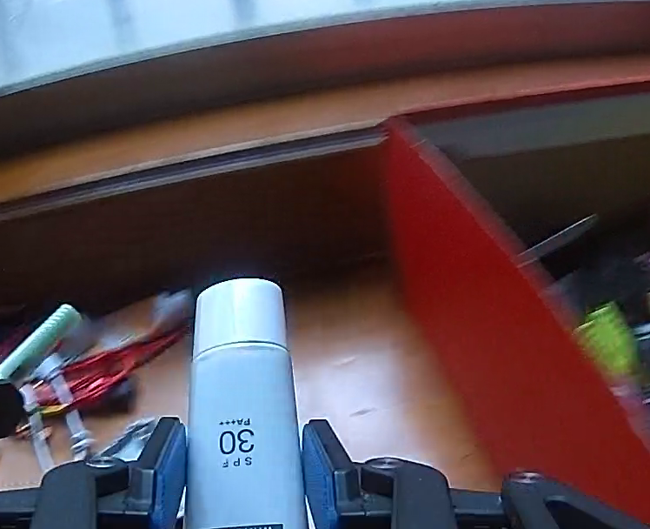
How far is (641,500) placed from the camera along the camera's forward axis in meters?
0.166

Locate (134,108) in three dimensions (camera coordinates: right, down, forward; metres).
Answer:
(-0.143, -0.120, 0.470)

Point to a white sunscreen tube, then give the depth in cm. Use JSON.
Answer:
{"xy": [242, 414], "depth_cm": 13.8}

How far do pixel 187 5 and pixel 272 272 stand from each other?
30.1cm

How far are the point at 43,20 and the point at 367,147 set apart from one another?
14.31 inches

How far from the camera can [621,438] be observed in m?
0.176

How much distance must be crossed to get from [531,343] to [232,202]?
23.3 centimetres

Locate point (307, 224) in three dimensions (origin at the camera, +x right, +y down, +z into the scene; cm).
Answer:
(-1.2, -2.6, 42.7)

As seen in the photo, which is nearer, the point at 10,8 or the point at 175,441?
the point at 175,441

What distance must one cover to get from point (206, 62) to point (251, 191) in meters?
0.126

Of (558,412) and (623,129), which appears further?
(623,129)

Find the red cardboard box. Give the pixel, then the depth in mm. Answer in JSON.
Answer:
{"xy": [482, 318], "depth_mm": 283}

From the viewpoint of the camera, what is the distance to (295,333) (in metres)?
0.399

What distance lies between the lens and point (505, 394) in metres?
0.269

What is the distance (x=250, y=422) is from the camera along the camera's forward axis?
0.136m

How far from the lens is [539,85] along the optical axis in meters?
0.454

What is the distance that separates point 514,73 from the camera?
0.477m

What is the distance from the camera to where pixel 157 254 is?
1.375 ft

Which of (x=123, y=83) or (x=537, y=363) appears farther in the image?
(x=123, y=83)
